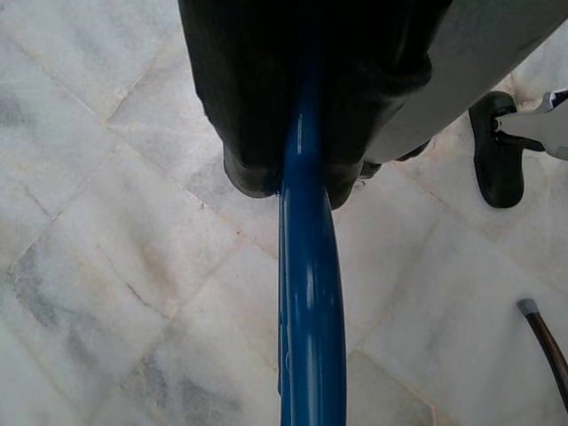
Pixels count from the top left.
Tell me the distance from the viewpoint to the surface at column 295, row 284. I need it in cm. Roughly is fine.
7 cm.
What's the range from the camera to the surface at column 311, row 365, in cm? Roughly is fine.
6 cm.
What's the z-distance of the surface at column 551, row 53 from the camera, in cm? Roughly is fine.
53 cm.
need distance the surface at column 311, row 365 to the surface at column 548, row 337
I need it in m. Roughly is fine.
0.59 m.
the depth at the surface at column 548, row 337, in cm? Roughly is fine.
50 cm.
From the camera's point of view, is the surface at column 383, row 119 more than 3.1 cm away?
Yes.
